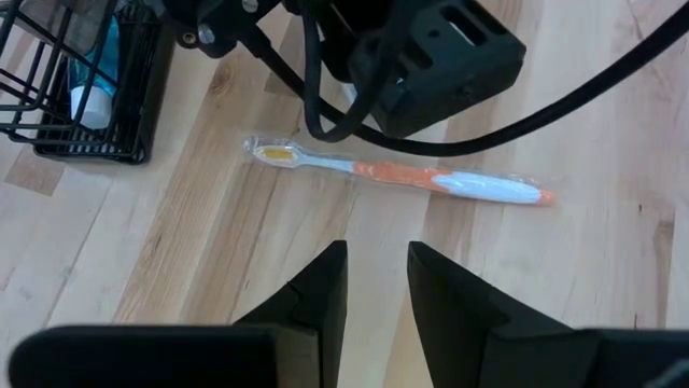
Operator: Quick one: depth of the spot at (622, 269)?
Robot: I'd estimate 19 cm.
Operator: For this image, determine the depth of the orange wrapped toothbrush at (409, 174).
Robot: 21 cm, roughly.
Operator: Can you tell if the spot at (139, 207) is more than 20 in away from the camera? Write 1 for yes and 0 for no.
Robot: 0
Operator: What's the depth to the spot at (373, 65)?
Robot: About 13 cm.
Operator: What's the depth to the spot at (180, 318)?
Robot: Roughly 22 cm from the viewpoint.
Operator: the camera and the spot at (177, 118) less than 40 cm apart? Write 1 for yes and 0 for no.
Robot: 1
